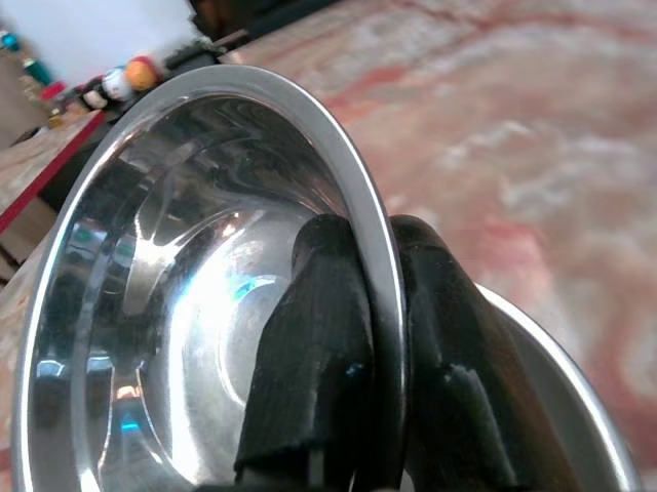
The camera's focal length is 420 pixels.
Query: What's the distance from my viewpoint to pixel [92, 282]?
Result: about 15.3 cm
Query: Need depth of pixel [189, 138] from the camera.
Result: about 13.2 cm
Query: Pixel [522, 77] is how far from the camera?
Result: about 33.2 cm
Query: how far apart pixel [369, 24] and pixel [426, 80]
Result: about 28.0 cm
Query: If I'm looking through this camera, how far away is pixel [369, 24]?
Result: about 62.2 cm
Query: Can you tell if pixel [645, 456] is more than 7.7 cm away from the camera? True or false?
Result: true
